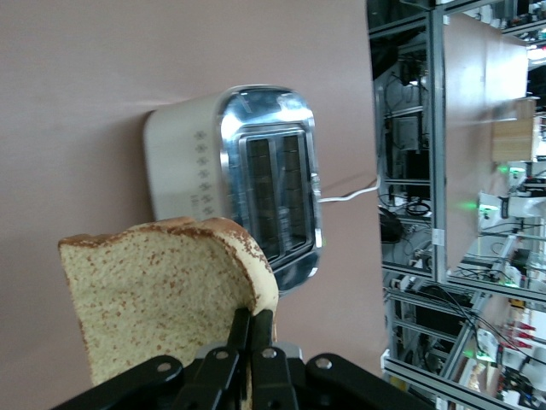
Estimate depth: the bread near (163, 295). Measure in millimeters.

About 168 mm.

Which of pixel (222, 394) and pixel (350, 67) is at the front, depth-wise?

Pixel (222, 394).

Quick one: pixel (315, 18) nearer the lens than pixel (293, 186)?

No.

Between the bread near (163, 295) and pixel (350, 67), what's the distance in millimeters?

About 781 mm.

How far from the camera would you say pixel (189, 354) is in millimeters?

About 167 mm.

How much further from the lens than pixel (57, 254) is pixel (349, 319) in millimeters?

About 506 mm.

